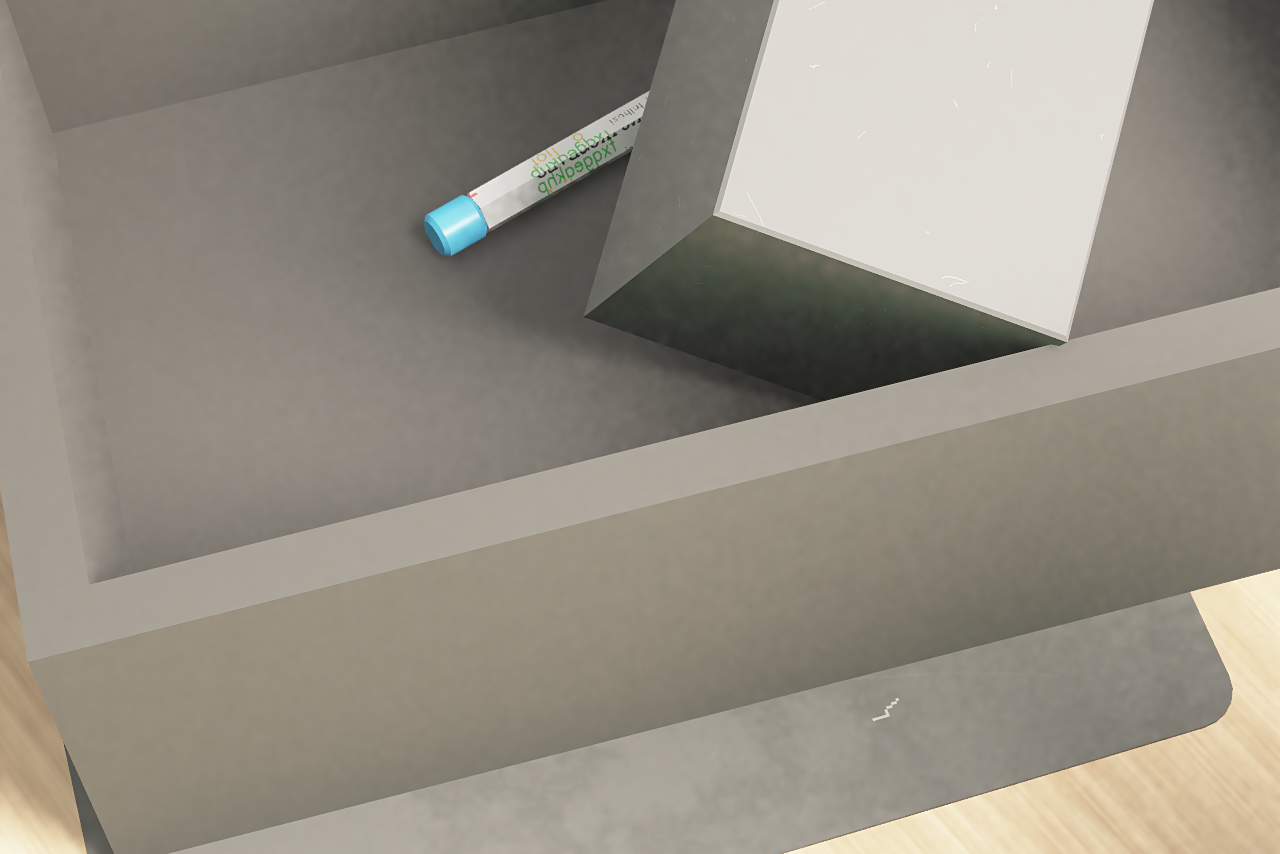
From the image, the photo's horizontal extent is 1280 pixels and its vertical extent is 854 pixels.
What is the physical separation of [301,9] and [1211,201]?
0.203 meters

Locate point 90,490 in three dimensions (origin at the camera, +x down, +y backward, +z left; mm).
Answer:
(12, -621, 104)

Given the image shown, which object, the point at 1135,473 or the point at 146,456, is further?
the point at 146,456

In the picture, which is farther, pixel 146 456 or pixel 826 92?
pixel 146 456

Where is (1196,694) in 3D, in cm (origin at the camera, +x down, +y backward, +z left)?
(5.2, -63.1, -10.7)

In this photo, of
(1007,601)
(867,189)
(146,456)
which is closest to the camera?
(867,189)

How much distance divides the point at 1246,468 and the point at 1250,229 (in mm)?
94

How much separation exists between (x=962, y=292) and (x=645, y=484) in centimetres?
6.6

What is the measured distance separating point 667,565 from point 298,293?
146mm

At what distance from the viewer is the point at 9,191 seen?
24.89 inches

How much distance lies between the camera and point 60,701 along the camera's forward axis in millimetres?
581

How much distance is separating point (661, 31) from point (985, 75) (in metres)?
0.162

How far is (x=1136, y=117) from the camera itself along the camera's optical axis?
28.06 inches

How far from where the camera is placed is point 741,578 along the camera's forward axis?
1.976 ft

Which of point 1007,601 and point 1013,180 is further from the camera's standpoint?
point 1007,601

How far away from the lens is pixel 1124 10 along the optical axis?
599 millimetres

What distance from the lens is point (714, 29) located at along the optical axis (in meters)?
0.624

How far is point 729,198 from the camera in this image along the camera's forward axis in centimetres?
57.2

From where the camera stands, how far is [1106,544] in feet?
2.045

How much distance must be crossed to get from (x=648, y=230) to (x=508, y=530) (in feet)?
0.249

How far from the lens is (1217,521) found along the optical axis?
24.66 inches

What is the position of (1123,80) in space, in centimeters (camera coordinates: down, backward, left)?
(-6.3, -59.7, -8.8)

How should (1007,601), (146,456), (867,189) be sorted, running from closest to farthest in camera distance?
(867,189) → (1007,601) → (146,456)
